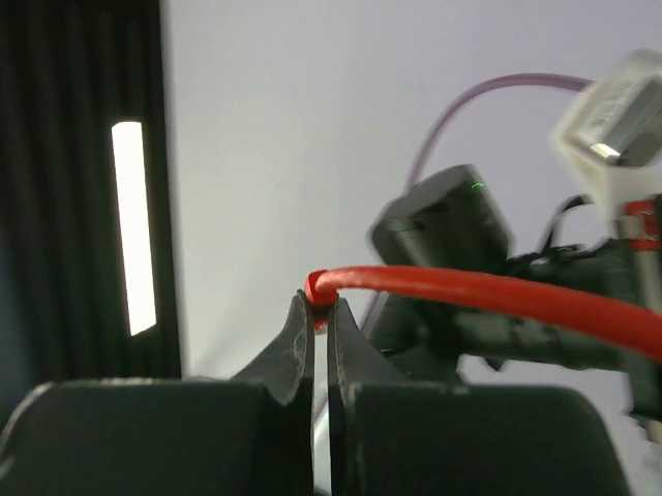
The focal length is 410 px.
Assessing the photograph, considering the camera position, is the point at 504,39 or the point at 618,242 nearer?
the point at 618,242

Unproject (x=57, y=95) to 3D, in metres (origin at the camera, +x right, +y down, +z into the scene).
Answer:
(-0.536, -0.303, 0.789)

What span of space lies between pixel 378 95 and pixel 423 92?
0.229 ft

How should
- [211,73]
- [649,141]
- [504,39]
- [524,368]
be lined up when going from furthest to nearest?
[211,73]
[524,368]
[504,39]
[649,141]

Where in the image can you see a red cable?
[465, 289]

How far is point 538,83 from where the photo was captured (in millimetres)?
537

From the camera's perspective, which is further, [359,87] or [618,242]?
[359,87]

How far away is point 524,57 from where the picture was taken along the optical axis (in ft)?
1.753

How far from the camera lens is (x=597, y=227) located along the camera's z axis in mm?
573

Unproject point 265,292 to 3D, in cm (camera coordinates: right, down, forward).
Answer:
(-13.0, 9.0, 82.4)

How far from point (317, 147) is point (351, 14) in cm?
20.5

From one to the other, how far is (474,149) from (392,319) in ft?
1.365

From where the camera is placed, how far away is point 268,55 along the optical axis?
677 millimetres

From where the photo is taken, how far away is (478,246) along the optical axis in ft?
0.734

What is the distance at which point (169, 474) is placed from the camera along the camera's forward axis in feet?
0.099

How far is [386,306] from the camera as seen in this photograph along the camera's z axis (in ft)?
0.910

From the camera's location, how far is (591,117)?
0.571 ft

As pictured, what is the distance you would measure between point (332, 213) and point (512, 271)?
504mm
